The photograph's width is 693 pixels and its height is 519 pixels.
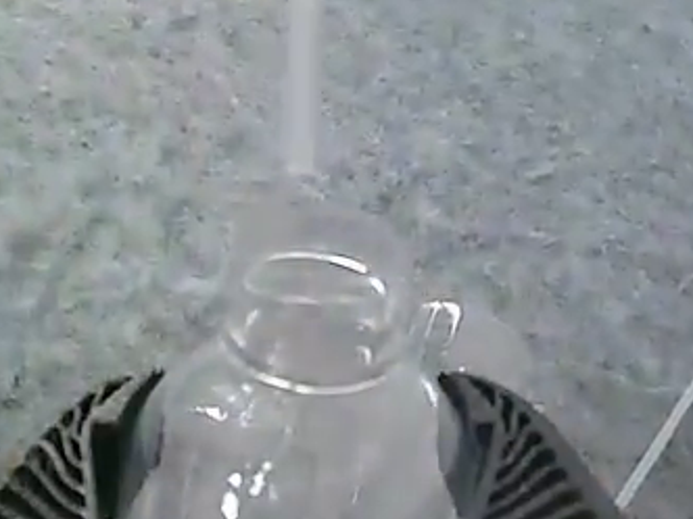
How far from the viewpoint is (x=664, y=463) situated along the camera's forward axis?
0.268 metres

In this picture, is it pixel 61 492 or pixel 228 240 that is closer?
pixel 61 492

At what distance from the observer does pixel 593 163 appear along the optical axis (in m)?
0.334

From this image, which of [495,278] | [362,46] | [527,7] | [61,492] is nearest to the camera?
[61,492]

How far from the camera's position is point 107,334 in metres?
0.243

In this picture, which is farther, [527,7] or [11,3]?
[527,7]

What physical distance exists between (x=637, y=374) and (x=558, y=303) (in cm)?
3.1

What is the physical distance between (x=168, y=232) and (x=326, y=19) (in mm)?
116

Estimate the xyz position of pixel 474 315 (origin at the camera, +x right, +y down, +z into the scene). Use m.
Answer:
(0.038, 0.017, 0.279)

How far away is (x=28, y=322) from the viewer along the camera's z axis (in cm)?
24.0

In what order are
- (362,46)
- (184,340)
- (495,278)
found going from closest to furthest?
(184,340) < (495,278) < (362,46)

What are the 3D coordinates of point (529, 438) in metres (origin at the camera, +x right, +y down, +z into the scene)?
(0.021, 0.021, 0.111)

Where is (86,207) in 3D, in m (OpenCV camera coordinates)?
(-0.073, -0.015, 0.262)

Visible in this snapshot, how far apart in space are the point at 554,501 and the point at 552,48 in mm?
299

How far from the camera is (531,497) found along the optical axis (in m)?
0.102

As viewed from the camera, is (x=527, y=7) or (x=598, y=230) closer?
(x=598, y=230)

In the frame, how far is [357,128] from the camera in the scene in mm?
313

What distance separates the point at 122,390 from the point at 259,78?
0.201m

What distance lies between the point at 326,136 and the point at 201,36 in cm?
5.3

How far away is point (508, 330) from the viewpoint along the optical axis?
28.0 centimetres

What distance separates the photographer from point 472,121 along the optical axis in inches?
12.85

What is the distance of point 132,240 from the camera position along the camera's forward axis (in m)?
0.259

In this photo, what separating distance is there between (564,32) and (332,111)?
122 mm
